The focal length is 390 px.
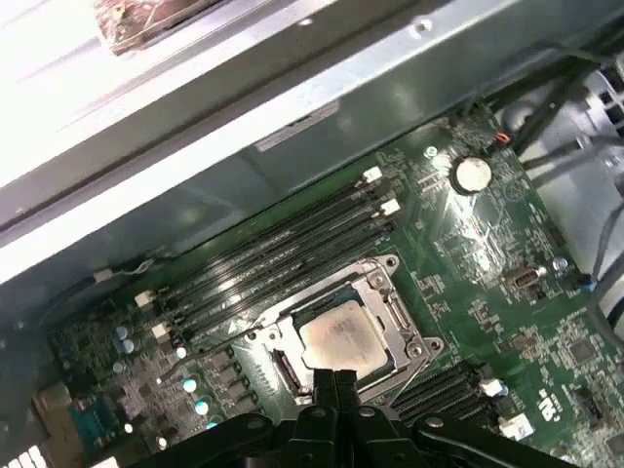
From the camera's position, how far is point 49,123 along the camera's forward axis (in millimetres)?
263

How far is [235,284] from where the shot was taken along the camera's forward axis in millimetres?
232

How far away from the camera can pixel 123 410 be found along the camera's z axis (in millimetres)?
235

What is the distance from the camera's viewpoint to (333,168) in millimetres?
227

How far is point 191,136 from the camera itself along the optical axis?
0.277ft

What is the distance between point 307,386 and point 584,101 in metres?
0.246

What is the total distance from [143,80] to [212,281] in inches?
5.77

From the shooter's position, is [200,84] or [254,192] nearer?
[200,84]

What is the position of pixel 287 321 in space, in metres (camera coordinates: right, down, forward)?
(-0.013, 0.048, 0.224)

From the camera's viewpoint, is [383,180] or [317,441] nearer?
[317,441]

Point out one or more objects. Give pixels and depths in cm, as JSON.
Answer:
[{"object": "cpu", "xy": [340, 334], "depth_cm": 22.3}]

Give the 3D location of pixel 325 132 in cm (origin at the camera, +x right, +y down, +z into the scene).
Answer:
(0.6, -4.1, 14.8)

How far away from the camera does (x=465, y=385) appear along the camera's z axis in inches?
8.80

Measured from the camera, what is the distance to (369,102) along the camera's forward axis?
140 millimetres

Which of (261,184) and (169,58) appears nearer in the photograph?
(261,184)

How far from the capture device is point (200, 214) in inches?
6.93

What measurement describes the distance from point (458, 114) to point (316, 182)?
0.310 ft

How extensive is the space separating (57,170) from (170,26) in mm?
218
